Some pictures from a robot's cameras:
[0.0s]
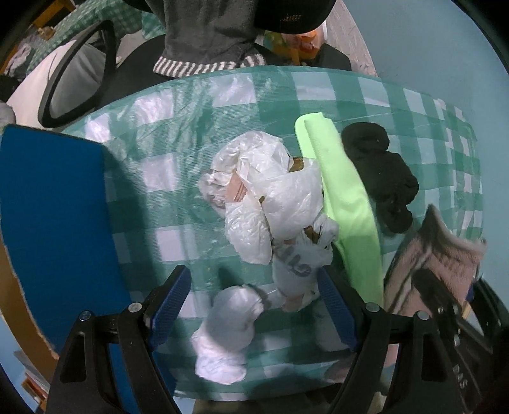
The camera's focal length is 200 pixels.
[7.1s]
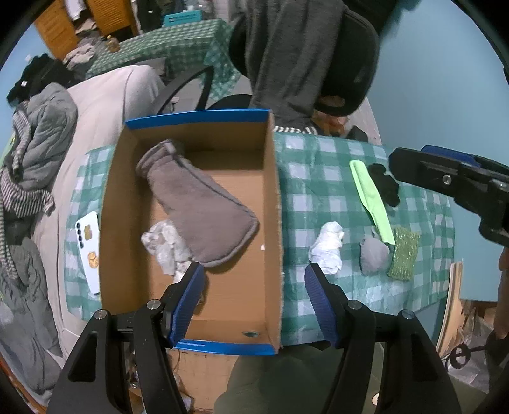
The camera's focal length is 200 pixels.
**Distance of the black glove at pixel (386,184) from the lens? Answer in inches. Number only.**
12.2

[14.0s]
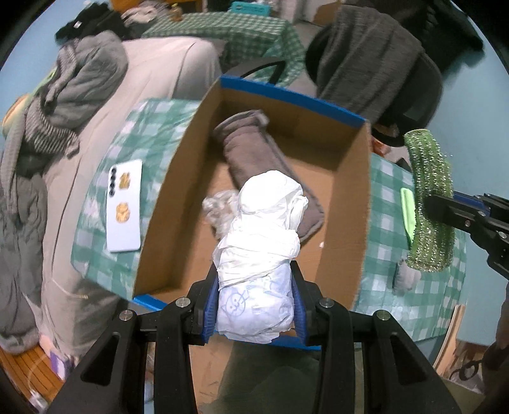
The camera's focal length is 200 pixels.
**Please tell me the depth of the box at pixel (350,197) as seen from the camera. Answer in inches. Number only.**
9.7

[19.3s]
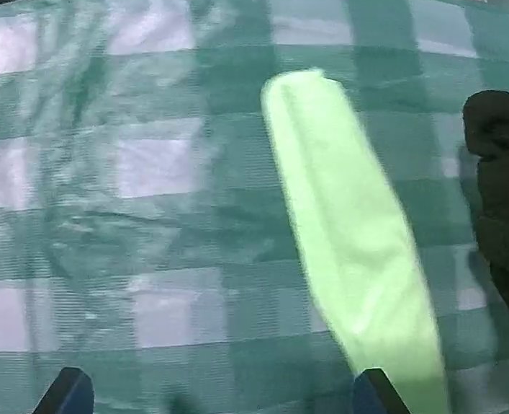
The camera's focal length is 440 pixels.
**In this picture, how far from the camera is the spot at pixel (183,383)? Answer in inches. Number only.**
6.5

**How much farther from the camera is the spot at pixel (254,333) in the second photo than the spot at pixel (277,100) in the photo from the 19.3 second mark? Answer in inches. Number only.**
2.5

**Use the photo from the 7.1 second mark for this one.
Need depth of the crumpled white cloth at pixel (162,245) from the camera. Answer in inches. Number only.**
10.2

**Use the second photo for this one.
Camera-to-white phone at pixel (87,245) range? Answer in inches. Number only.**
11.3

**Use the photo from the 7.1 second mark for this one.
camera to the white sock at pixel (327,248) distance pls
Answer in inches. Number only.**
10.7

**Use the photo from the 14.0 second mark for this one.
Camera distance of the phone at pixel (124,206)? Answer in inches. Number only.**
11.1

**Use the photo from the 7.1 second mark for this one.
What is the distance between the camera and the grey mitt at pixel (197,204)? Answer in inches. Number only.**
11.0

